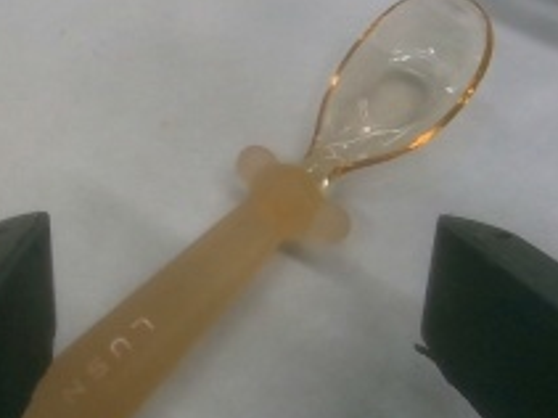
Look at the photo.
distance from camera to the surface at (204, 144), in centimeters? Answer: 13.0 cm
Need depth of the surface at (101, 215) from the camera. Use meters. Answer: 0.121 m
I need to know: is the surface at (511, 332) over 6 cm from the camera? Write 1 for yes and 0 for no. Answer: 1
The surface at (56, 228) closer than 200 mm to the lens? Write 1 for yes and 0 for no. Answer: 1
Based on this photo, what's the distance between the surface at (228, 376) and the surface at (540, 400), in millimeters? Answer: 57 mm
